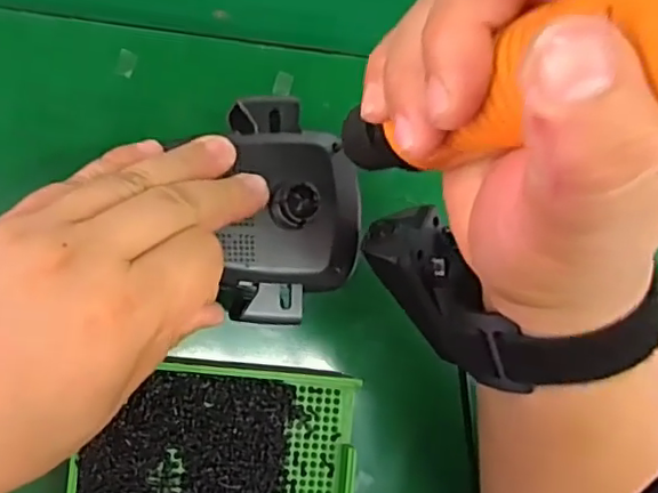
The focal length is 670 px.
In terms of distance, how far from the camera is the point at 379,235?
29.1cm

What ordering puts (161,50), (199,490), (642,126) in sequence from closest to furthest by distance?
(642,126) → (199,490) → (161,50)

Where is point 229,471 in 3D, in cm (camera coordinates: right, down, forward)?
(-4.8, 10.7, 30.7)

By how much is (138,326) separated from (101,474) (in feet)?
0.403

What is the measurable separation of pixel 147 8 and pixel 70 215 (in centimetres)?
43.0

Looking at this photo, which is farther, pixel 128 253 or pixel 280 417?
pixel 280 417

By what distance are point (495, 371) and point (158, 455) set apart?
15.6 cm

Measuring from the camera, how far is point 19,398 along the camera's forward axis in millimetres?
188

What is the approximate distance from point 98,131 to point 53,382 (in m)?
0.174

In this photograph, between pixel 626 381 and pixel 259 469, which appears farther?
pixel 259 469

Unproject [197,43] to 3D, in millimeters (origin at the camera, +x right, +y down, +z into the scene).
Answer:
(-69, -103, 341)

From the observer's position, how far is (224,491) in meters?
0.306

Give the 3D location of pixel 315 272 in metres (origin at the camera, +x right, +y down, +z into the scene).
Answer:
(-0.007, 0.011, 0.289)

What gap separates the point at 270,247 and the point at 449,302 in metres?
0.075

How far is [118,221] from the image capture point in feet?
0.705

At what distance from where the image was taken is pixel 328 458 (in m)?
0.334

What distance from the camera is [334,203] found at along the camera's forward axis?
0.296m

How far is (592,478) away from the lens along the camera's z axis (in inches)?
9.78

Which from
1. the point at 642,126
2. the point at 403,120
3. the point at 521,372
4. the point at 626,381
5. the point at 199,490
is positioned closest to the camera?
the point at 642,126

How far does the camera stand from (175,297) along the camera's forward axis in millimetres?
214

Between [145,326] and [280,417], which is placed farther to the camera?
[280,417]

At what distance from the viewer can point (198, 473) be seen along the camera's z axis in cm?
30.5
